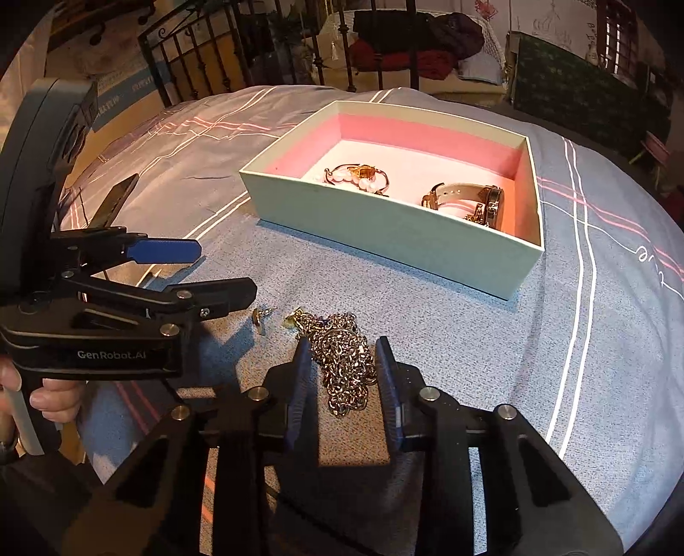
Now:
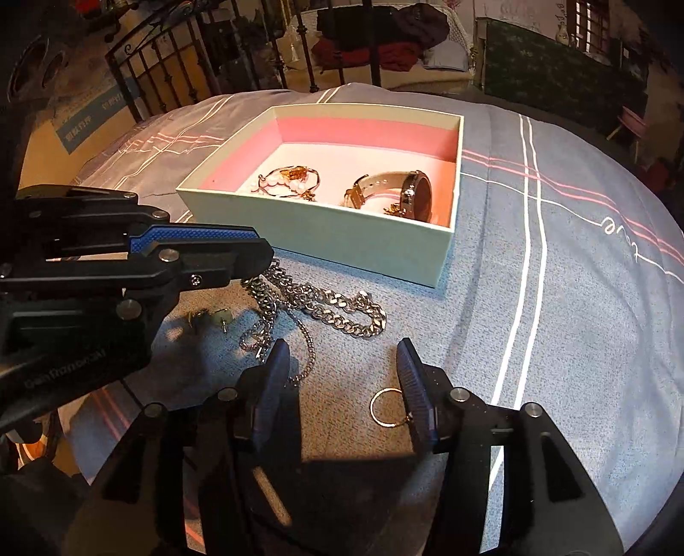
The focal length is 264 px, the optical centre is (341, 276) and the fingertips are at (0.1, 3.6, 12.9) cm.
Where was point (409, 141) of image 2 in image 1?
[472, 153]
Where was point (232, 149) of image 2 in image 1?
[296, 138]
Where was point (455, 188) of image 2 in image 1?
[539, 209]
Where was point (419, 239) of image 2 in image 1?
[509, 254]
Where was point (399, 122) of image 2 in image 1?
[461, 134]
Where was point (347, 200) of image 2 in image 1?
[425, 205]
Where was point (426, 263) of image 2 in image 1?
[507, 277]
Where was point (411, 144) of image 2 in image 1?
[474, 157]
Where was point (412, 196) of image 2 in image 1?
[496, 211]
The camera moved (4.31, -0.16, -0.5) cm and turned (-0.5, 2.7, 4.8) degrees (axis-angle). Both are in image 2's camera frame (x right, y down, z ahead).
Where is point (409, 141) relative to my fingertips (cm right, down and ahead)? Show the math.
In image 1: (472, 153)
Lens distortion: too large to triangulate
Depth by eye ≈ 22.3 cm
Right of the camera ≈ 6.5 cm
Down from the camera ≈ -12.9 cm
From the fingertips = (right, down, depth) − fingertips = (6.5, -12.9, 22.3) − (0.1, 3.6, 12.9) = (6.4, -16.5, 9.4) cm
Between the fingers? no
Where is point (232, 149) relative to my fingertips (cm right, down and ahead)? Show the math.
In image 1: (296, 138)
Lens distortion: too large to triangulate
Depth by eye ≈ 21.3 cm
Right of the camera ≈ -10.3 cm
Down from the camera ≈ -12.0 cm
From the fingertips = (right, down, depth) − fingertips = (-10.3, -12.0, 21.3) − (0.1, 3.6, 12.9) = (-10.4, -15.6, 8.4) cm
Between the fingers? no
